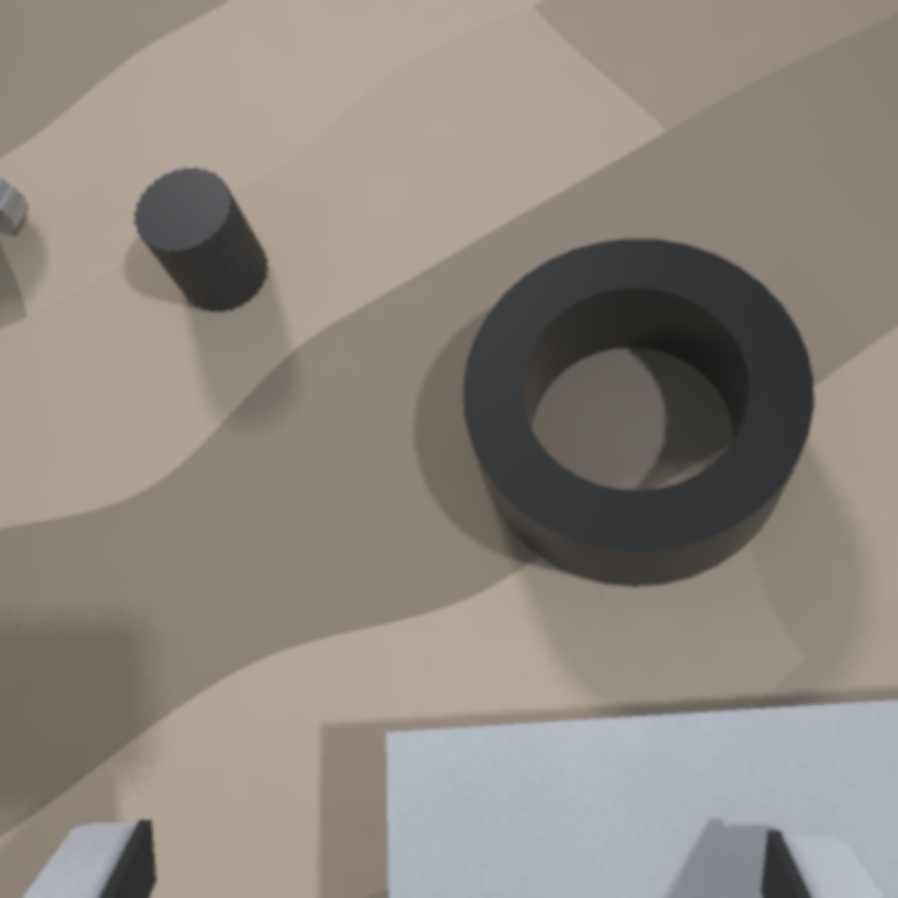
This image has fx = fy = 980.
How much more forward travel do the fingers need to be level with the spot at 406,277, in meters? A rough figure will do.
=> 0.09 m.
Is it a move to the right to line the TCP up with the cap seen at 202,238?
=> No.
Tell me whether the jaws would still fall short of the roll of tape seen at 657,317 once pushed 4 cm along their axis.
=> Yes.
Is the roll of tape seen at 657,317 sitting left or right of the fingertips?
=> Right.
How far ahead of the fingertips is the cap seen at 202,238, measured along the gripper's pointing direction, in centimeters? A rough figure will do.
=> 8 cm.
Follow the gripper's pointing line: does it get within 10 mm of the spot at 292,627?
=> No.
